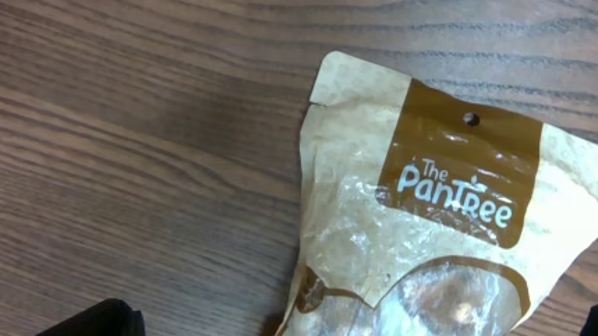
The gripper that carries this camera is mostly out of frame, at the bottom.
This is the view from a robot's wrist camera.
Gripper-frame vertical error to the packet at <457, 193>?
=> 2.9 cm down.
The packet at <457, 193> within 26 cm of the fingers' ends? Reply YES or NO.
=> YES.
